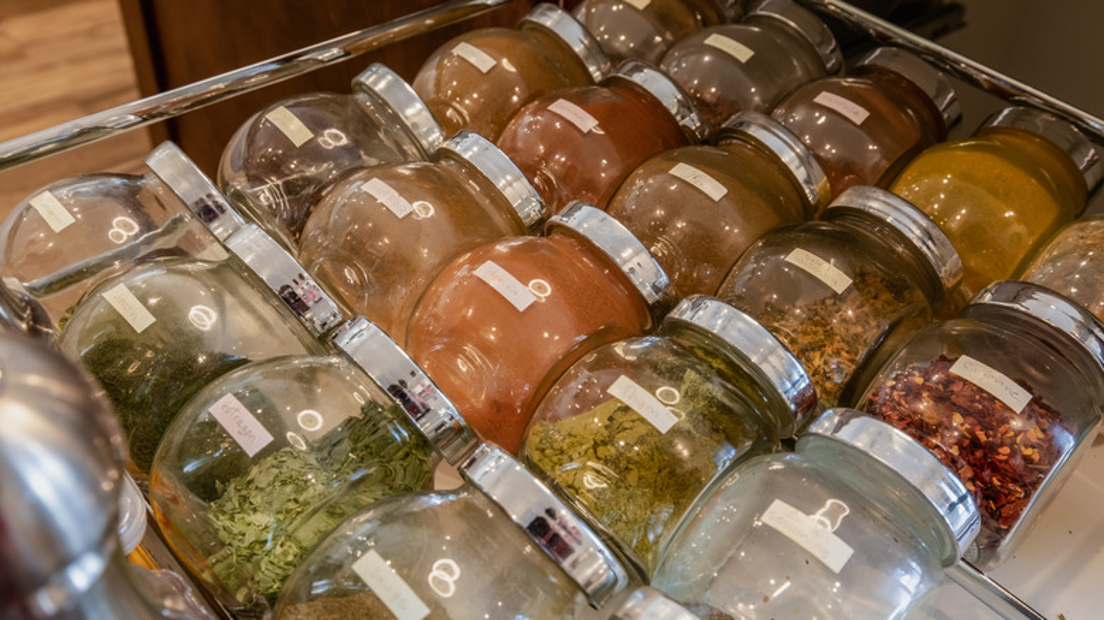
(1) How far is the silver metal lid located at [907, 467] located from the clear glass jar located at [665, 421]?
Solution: About 6.7 centimeters
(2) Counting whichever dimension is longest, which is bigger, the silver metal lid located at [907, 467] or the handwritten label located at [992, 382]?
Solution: The silver metal lid
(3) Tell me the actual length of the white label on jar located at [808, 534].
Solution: About 2.5 centimeters
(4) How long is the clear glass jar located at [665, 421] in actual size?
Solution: About 7.7 centimeters
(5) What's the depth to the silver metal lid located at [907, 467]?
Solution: About 37.3 centimeters
